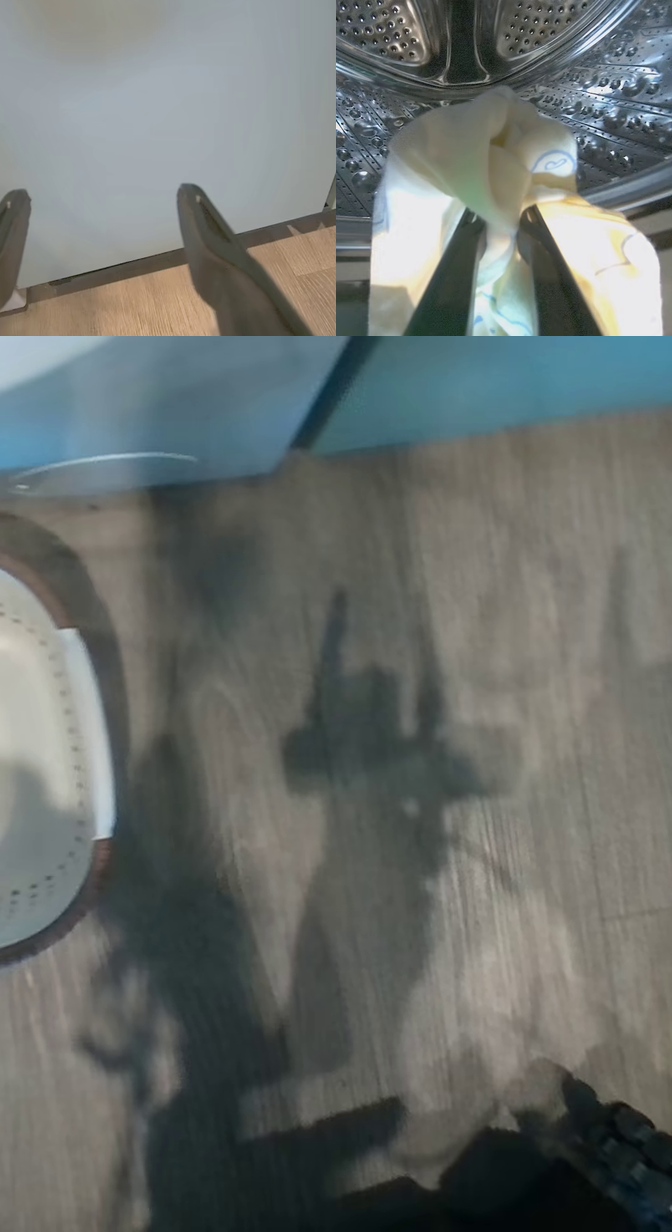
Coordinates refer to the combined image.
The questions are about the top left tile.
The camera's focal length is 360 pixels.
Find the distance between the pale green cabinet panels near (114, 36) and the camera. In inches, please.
Approximately 10.1 inches.
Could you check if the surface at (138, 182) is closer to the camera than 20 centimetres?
No.
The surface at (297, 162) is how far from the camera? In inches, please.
Approximately 16.9 inches.
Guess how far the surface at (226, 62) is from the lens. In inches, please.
Approximately 12.0 inches.
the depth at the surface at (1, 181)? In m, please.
Approximately 0.319 metres.
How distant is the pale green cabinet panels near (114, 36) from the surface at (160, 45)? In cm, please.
Approximately 3.8 centimetres.
